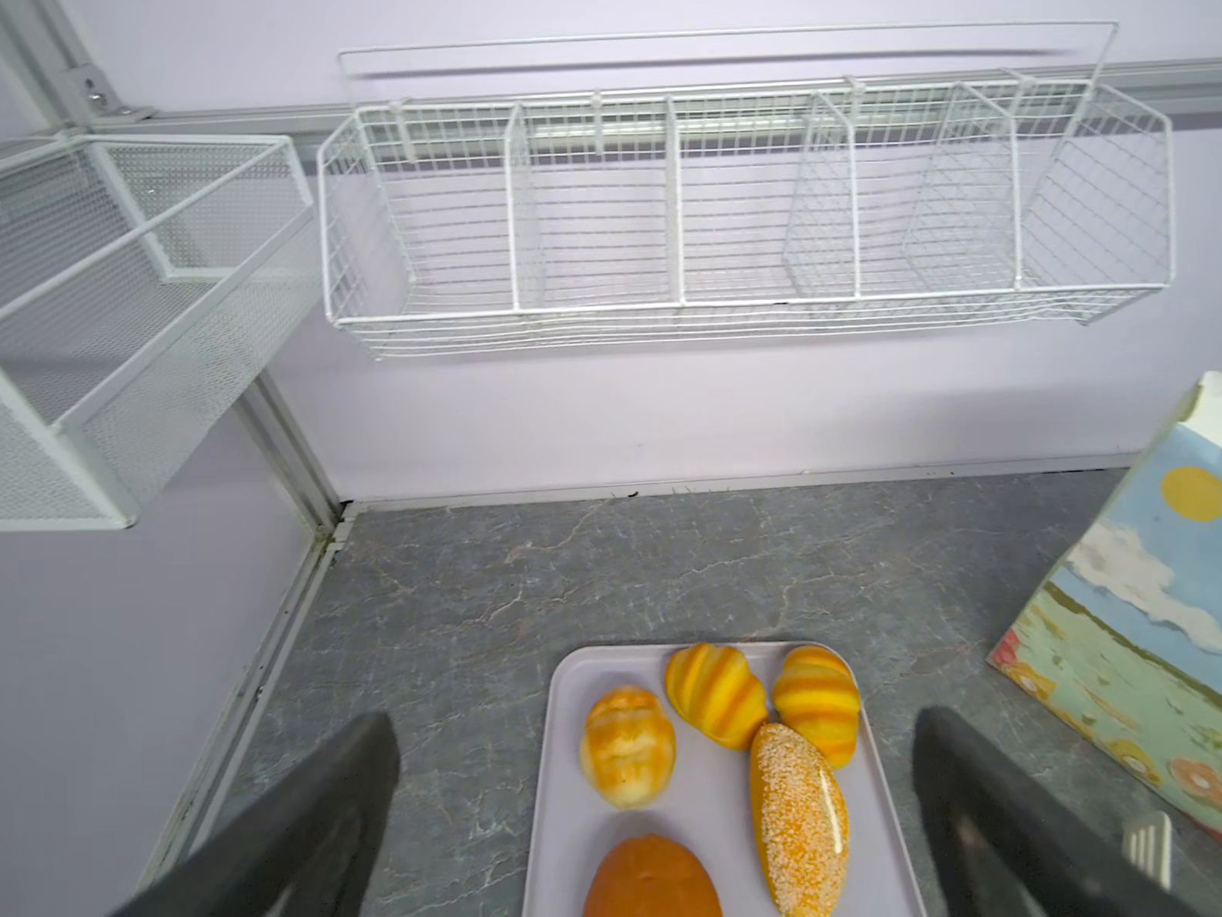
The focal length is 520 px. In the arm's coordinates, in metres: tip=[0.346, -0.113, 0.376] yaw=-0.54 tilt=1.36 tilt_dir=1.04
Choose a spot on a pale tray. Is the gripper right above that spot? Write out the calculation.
Pale tray: pixel (704, 809)
Going straight down, the gripper lands: below the image
Error right in the image: about 0.043 m
Error up in the image: about 0.106 m
Image right, in the arm's axes = (cos(yaw), sin(yaw)) = (cos(-0.54), sin(-0.54)) = (0.858, -0.514)
Image up, in the arm's axes = (-sin(yaw), cos(yaw)) = (0.514, 0.858)
Move = error right * image right + error up * image up = 0.043 * (0.858, -0.514) + 0.106 * (0.514, 0.858) = (0.091, 0.069) m
Goal = tip + move = (0.346, -0.113) + (0.091, 0.069) = (0.437, -0.044) m
Length of the move = sqrt(0.091^2 + 0.069^2) = 0.114 m
Lined up (within 0.02 m)? 0.114 >= 0.02, so no
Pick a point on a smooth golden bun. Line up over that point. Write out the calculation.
Smooth golden bun: pixel (652, 880)
Going straight down, the gripper lands: below the image
Error right in the image: about 0.003 m
Error up in the image: about 0.058 m
Image right, in the arm's axes = (cos(yaw), sin(yaw)) = (cos(-0.54), sin(-0.54)) = (0.858, -0.514)
Image up, in the arm's axes = (-sin(yaw), cos(yaw)) = (0.514, 0.858)
Move = error right * image right + error up * image up = 0.003 * (0.858, -0.514) + 0.058 * (0.514, 0.858) = (0.032, 0.048) m
Goal = tip + move = (0.346, -0.113) + (0.032, 0.048) = (0.378, -0.065) m
Length of the move = sqrt(0.032^2 + 0.048^2) = 0.058 m
Lined up before moving (within 0.02 m)? 0.058 >= 0.02, so no
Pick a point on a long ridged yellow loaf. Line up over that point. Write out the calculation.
Long ridged yellow loaf: pixel (714, 691)
Going straight down, the gripper lands: below the image
Error right in the image: about 0.055 m
Error up in the image: about 0.171 m
Image right, in the arm's axes = (cos(yaw), sin(yaw)) = (cos(-0.54), sin(-0.54)) = (0.858, -0.514)
Image up, in the arm's axes = (-sin(yaw), cos(yaw)) = (0.514, 0.858)
Move = error right * image right + error up * image up = 0.055 * (0.858, -0.514) + 0.171 * (0.514, 0.858) = (0.135, 0.118) m
Goal = tip + move = (0.346, -0.113) + (0.135, 0.118) = (0.481, 0.005) m
Length of the move = sqrt(0.135^2 + 0.118^2) = 0.179 m
Lined up before moving (within 0.02 m)? 0.179 >= 0.02, so no
